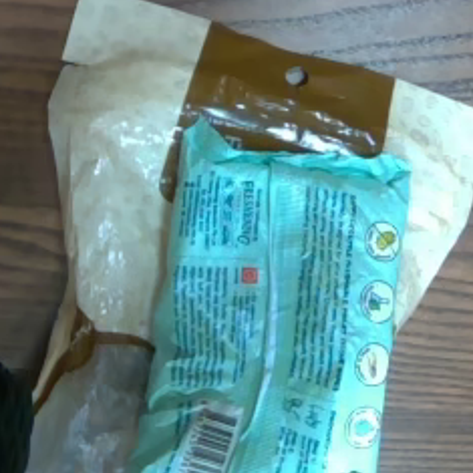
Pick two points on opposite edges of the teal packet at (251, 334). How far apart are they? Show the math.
True size ~ 7.2 cm
Edges: (156, 323), (388, 350)
Size in the image = sqrt((388 - 156)**2 + (350 - 323)**2) = 234 px
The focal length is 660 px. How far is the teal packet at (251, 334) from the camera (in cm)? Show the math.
Distance from the camera = focal length * true size / size in the image = 660 * 7.2 / 234 = 20.3 cm
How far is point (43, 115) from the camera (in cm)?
22.3
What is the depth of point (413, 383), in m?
0.261
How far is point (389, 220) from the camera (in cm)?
21.2
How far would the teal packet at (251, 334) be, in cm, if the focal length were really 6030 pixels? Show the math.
Distance from the camera = focal length * true size / size in the image = 6030 * 7.2 / 234 = 185.5 cm
